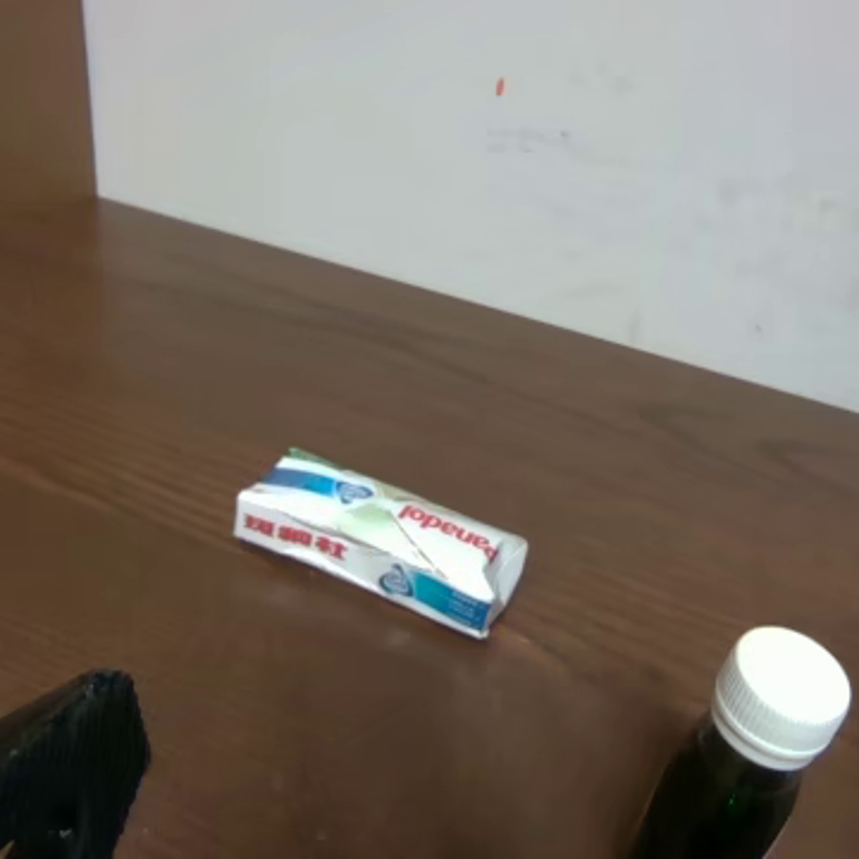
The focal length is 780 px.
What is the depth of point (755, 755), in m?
0.184
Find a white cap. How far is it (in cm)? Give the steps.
Location: (781, 688)
Endpoints: (746, 754), (813, 642)
Size in the image = √((813 - 746)² + (754 - 642)²) = 131 px
True size ≈ 3.3 cm
Depth = focal length · true size / size in the image = 780 · 3.3 / 131 = 19.6 cm
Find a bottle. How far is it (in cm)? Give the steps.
Location: (728, 788)
Endpoints: (695, 734), (798, 790)
Size in the image = √((798 - 695)² + (790 - 734)²) = 117 px
True size ≈ 2.8 cm
Depth = focal length · true size / size in the image = 780 · 2.8 / 117 = 18.7 cm
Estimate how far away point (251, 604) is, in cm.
32.4
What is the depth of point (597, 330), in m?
0.610
